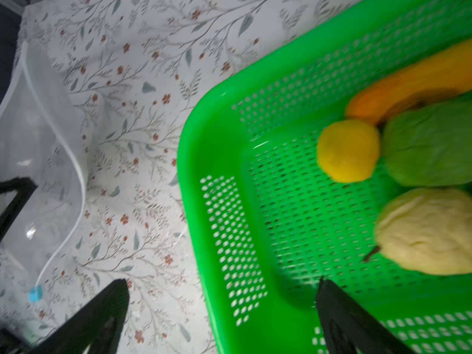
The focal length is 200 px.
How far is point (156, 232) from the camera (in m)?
0.316
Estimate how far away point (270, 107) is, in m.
0.210
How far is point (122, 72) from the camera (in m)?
0.373
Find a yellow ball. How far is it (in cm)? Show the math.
Position in the image: (349, 149)
Endpoints: (348, 119), (348, 182)
Apparent span = 182 - 119 = 63 px
Physical span ~ 5.5 cm
Distance from the camera = focal length * physical span / apparent span = 200 * 5.5 / 63 = 17.5 cm
